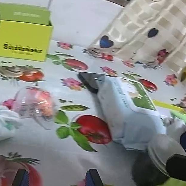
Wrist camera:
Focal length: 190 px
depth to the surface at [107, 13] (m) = 0.595
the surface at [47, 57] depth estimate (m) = 0.484
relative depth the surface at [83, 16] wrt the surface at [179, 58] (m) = -0.120
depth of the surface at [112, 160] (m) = 0.260
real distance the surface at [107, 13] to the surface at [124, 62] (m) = 0.192
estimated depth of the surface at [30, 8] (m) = 0.374
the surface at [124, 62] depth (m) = 0.690
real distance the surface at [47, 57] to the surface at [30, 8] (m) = 0.148
